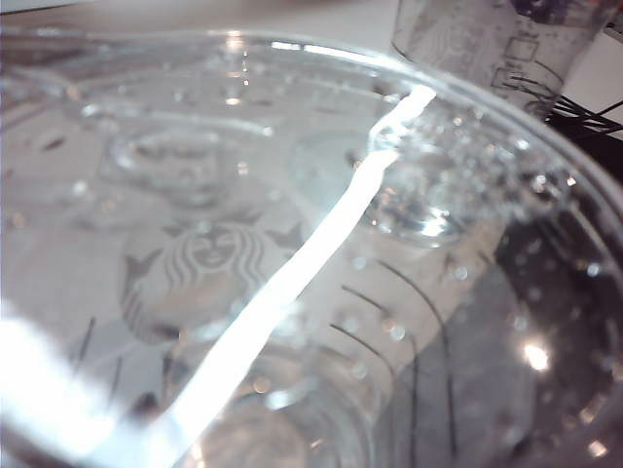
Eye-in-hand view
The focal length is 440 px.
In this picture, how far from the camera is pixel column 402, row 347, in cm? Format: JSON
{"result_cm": 17.9}
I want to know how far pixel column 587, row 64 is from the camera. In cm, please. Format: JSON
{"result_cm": 57.6}
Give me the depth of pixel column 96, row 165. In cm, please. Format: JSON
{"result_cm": 23.9}
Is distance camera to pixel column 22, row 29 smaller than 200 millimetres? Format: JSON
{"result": false}
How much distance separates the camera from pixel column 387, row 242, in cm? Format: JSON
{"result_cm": 23.0}
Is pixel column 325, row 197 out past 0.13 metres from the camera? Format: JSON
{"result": true}
